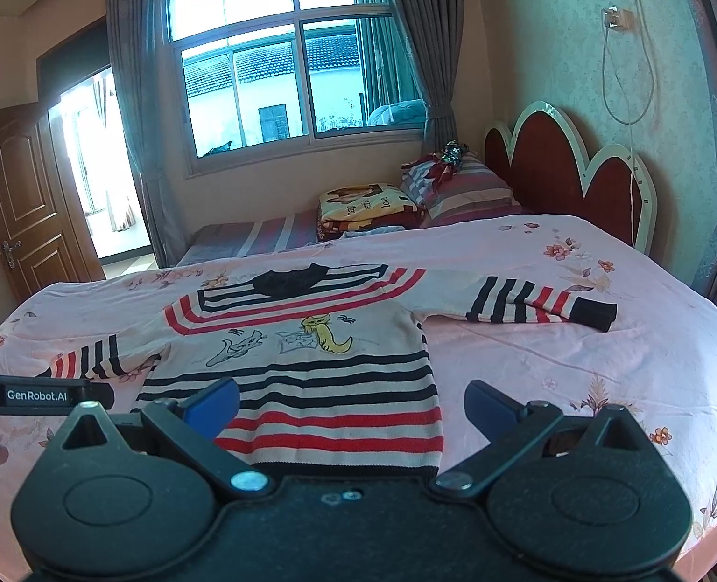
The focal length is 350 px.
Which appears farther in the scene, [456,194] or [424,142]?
[424,142]

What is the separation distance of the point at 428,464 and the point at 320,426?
13.3 centimetres

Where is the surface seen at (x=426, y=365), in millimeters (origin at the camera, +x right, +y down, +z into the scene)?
(90, 99, 450)

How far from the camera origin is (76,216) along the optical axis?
6.944 feet

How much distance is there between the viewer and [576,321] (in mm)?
481

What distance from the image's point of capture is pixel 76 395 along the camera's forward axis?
139 millimetres

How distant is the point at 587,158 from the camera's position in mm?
1195

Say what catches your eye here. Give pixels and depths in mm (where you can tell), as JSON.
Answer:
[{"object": "small striped sweater", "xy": [315, 356], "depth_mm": 501}, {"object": "cable", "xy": [635, 122]}, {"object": "pink floral bedspread", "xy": [572, 356], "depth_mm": 420}]

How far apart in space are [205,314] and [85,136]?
369.8cm

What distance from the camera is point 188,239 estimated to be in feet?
7.170

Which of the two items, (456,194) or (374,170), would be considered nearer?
(456,194)

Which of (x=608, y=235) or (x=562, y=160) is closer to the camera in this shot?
(x=608, y=235)

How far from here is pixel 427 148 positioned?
2.100 m

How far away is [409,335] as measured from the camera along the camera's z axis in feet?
1.673

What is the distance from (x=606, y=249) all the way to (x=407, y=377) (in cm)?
61.7

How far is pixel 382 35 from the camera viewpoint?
6.222ft

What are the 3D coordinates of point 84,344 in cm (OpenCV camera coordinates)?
(-60.4, 11.4, 58.7)

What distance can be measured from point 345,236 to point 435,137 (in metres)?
1.095
